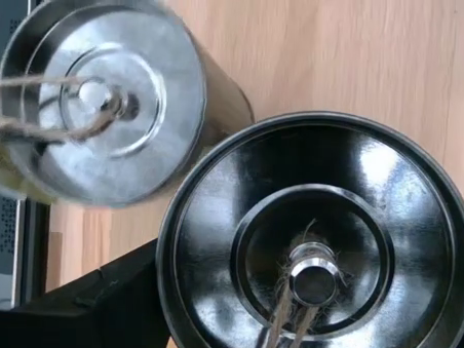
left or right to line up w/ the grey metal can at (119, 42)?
The grey metal can at (119, 42)? left.
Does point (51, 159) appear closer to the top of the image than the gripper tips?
Yes.
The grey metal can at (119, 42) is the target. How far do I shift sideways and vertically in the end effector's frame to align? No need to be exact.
Move the gripper 6 cm to the left and 6 cm up.
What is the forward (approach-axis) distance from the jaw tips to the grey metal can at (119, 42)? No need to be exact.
That'd be 3 cm.
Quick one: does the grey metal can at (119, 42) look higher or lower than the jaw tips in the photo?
In the photo, the grey metal can at (119, 42) appears higher than the jaw tips.
